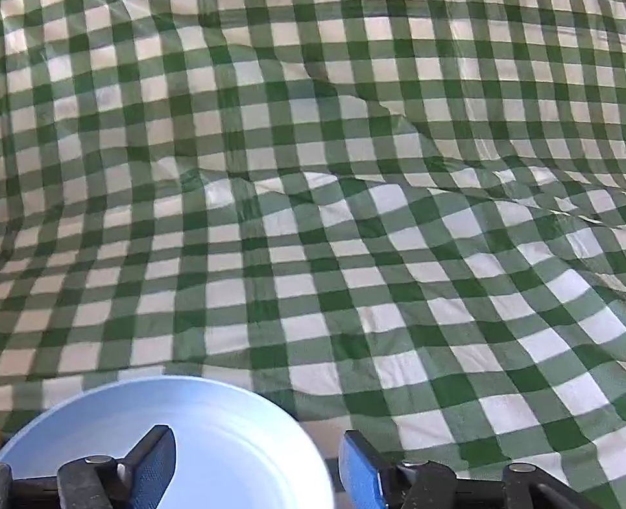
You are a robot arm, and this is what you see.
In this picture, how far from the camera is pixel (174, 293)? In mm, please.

428

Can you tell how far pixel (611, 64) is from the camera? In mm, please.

631

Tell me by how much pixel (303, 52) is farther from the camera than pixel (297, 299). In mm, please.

184

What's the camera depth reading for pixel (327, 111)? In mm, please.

603

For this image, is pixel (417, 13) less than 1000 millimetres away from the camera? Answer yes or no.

yes

